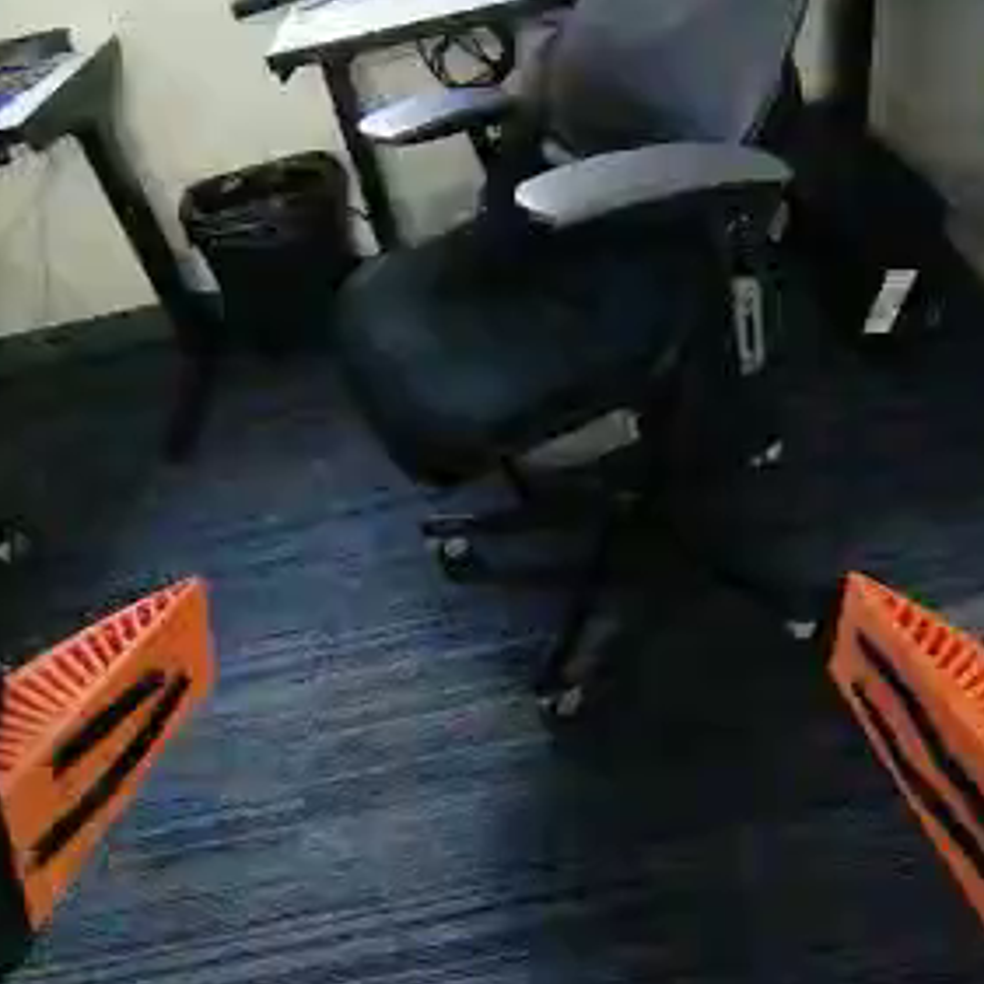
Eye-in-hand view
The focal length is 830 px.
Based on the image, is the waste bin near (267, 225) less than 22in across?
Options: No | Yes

Yes

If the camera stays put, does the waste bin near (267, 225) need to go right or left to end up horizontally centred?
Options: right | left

right

